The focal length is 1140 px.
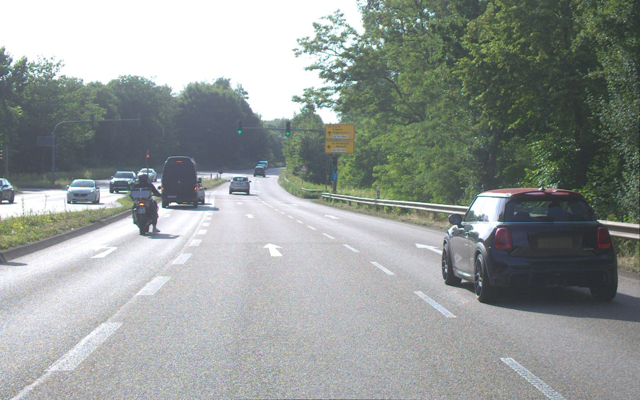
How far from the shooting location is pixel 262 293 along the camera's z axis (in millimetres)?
15740

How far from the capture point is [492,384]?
8725 mm

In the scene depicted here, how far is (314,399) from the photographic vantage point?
8.10 m

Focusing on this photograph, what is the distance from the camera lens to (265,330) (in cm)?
1184

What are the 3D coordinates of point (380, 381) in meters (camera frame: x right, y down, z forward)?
(0.48, 1.42, 8.84)

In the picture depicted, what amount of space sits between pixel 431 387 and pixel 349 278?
9458mm

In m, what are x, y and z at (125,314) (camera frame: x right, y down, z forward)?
(-2.21, 1.36, 13.10)

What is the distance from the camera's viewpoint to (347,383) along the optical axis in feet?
28.5

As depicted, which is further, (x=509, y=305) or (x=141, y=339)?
(x=509, y=305)

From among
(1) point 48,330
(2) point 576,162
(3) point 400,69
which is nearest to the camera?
(1) point 48,330

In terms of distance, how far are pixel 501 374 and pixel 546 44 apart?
24776mm

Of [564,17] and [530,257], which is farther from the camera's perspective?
[564,17]

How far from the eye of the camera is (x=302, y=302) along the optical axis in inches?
573

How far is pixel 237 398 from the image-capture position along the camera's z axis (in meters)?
8.17

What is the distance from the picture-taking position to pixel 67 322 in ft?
40.8

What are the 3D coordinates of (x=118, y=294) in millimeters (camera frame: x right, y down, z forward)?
(-2693, 1330, 15443)

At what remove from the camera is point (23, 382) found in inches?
345

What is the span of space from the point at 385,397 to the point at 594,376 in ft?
6.52

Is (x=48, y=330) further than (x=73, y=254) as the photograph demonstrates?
No

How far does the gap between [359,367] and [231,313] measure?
400cm

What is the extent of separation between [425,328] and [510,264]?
1.84m

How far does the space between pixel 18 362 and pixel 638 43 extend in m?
20.3

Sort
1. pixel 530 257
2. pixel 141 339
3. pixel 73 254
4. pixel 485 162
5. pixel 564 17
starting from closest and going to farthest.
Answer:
1. pixel 141 339
2. pixel 530 257
3. pixel 73 254
4. pixel 564 17
5. pixel 485 162
